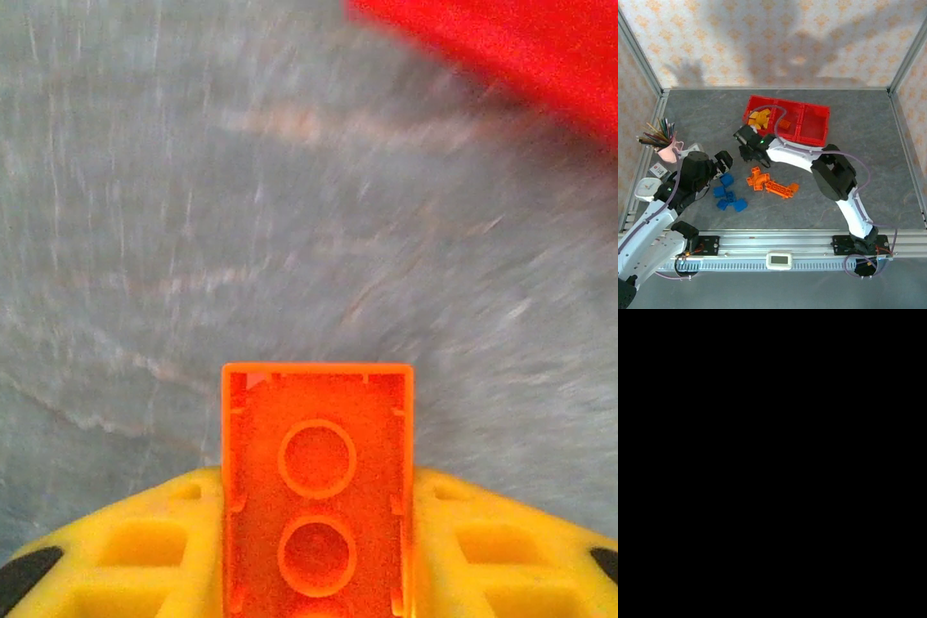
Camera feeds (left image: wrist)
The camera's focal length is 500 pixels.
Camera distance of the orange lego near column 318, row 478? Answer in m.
The depth is 0.084 m.

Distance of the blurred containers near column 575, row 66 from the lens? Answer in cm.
Roughly 10.8 cm from the viewpoint.

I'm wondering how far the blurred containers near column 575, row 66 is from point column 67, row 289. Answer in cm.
Just about 15.1 cm.

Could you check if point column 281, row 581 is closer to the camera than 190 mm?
Yep.

